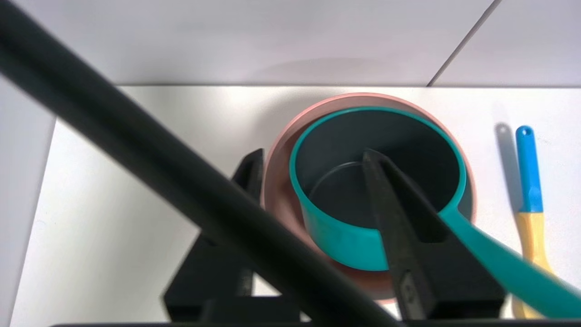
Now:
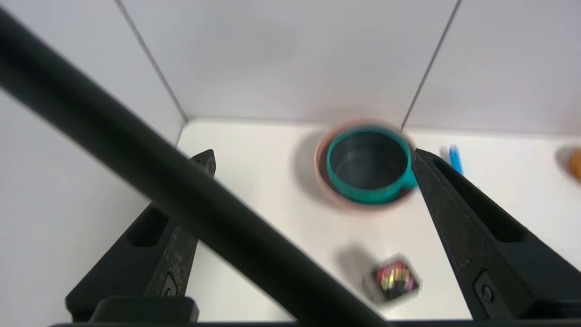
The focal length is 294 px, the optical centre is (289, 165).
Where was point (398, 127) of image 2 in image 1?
[420, 90]
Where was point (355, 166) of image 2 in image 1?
[346, 171]
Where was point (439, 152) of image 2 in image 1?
[491, 133]
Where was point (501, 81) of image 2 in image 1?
out of view
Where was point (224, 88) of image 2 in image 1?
[95, 38]
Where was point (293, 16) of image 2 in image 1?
out of view
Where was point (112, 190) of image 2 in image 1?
out of view
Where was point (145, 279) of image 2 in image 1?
on the gripper
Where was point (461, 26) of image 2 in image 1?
out of view
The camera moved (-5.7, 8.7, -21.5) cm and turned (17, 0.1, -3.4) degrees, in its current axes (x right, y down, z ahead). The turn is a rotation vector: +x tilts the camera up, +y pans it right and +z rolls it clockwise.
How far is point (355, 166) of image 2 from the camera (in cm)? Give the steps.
In image 1: (346, 171)
Lens distortion: small
Without the rotation = (346, 171) rotated by (-17, -0.1, 3.4) degrees = (345, 265)
Parallax in y = 265 - 166 = 99 px
Pixels from centre = 265 - 165 = 100 px
Depth = (focal length * move down - pixels from centre * move ahead) / parallax = (294 * 8.7 - 100 * (-21.5)) / 99 = (2557.8 - (-2150)) / 99 = 4707.8 / 99 = 47.6 cm
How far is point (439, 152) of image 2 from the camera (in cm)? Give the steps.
In image 1: (491, 133)
Lens distortion: small
Without the rotation = (491, 133) rotated by (-17, -0.1, 3.4) degrees = (493, 233)
Parallax in y = 233 - 152 = 81 px
Pixels from centre = 233 - 165 = 68 px
Depth = (focal length * move down - pixels from centre * move ahead) / parallax = (294 * 8.7 - 68 * (-21.5)) / 81 = (2557.8 - (-1462)) / 81 = 4019.8 / 81 = 49.6 cm
